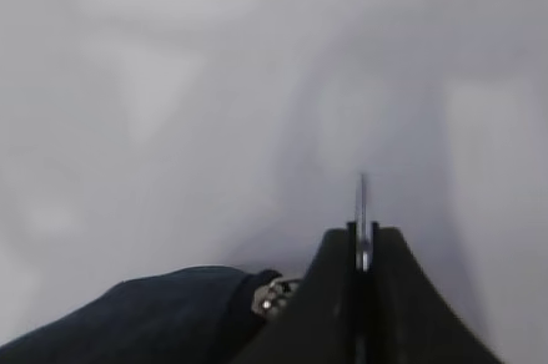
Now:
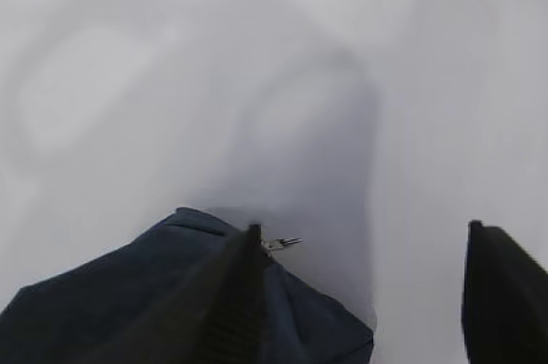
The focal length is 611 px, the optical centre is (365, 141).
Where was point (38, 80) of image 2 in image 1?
out of view
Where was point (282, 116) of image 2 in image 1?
[282, 151]
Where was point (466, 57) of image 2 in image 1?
[504, 30]
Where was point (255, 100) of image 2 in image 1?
[246, 137]
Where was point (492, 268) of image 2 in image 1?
on the gripper
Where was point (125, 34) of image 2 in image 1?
[87, 89]
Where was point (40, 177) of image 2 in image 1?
[5, 279]
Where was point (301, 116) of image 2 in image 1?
[305, 146]
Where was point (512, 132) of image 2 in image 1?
out of view
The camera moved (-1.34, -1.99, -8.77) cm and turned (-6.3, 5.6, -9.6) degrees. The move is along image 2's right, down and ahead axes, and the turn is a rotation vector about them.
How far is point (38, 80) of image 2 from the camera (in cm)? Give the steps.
In image 1: out of view, so can't triangulate
Estimated depth ≈ 38.4 cm
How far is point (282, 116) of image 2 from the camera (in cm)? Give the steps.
In image 1: (282, 151)
Lens distortion: small
Corrected for the turn = (282, 151) rotated by (6.3, -5.6, 9.6) degrees = (225, 64)
Parallax in x = 225 - 282 = -57 px
Pixels from centre = 225 - 365 = -140 px
Depth = (focal length * move right - pixels from centre * move ahead) / parallax = (611 * (-1.34) - (-140) * (-8.77)) / (-57) = (-818.74 - 1227.8) / (-57) = -2046.54 / (-57) = 35.9 cm
